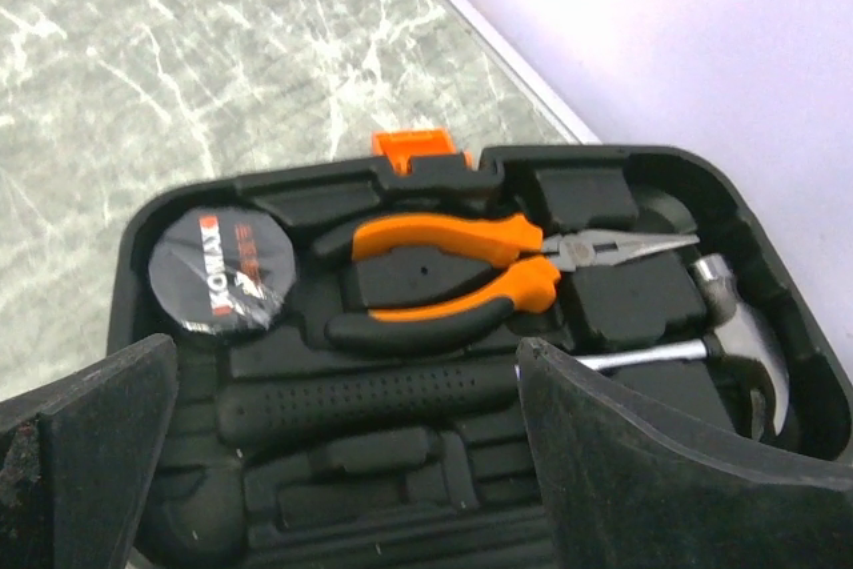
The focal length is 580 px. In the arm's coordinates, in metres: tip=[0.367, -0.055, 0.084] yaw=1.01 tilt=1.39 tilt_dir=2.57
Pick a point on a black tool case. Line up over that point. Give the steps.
Black tool case: at (387, 507)
Spot straight below the gripper: (344, 410)
Gap right in the picture ~ 0.013 m
Gap up in the picture ~ -0.031 m
Picture right, in the arm's axes = (cos(yaw), sin(yaw)) = (cos(1.01), sin(1.01)) = (0.532, 0.847)
Picture up, in the arm's axes = (-sin(yaw), cos(yaw)) = (-0.847, 0.532)
Move = gap right * picture right + gap up * picture up = 0.013 * (0.532, 0.847) + (-0.031) * (-0.847, 0.532) = (0.033, -0.005) m
Goal = tip + move = (0.367, -0.055) + (0.033, -0.005) = (0.400, -0.060) m
Length of the move = sqrt(0.033**2 + (-0.005)**2) = 0.033 m
Already lined up (within 0.02 m)? 0.033 >= 0.02, so no
